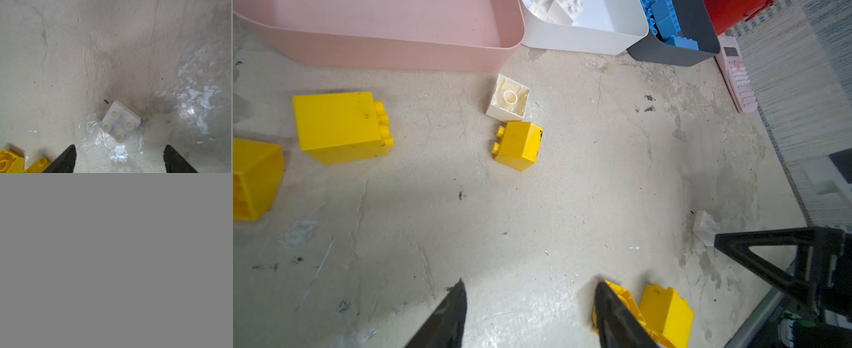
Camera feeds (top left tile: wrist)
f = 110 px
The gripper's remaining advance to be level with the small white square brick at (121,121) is 1.7cm.
